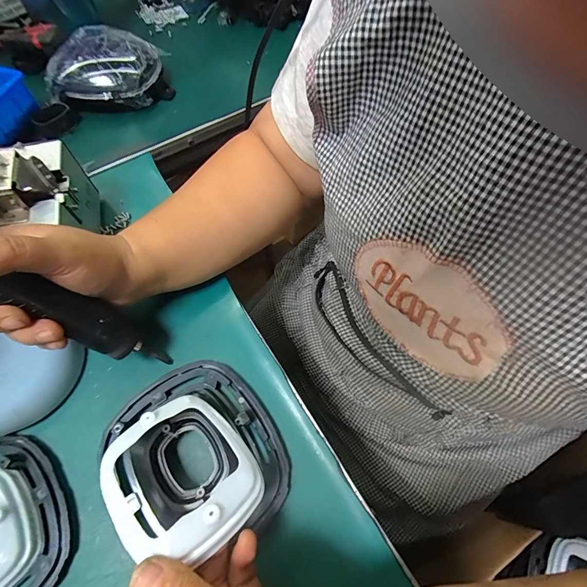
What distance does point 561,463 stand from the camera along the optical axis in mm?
422

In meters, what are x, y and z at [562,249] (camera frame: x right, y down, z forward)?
(0.133, -0.022, 0.166)

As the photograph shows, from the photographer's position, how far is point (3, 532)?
0.237m

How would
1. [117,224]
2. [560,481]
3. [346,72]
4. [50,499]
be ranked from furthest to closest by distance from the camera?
[560,481]
[117,224]
[50,499]
[346,72]

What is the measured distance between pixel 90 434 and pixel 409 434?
1.116ft

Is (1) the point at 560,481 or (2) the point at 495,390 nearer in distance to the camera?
(2) the point at 495,390

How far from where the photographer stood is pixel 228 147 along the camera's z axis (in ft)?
1.156

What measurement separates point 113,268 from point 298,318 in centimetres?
30.0

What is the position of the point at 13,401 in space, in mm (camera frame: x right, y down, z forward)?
(-226, 87, 271)

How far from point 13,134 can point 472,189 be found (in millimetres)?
515

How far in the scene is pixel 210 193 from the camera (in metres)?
0.311

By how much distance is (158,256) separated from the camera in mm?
282

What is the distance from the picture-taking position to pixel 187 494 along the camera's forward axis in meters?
0.249

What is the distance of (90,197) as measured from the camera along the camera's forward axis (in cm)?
35.9

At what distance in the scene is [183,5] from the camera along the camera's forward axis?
56.9 cm

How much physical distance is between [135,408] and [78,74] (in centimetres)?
42.2

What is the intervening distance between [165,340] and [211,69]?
1.397 feet

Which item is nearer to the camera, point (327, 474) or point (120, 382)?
point (327, 474)

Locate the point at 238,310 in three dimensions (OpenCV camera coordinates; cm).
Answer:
(-5.5, 1.7, 33.5)

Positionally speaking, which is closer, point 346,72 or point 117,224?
point 346,72

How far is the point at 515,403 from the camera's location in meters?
0.228

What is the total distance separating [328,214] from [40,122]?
38.5 centimetres

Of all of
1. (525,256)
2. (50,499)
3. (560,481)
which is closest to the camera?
(525,256)
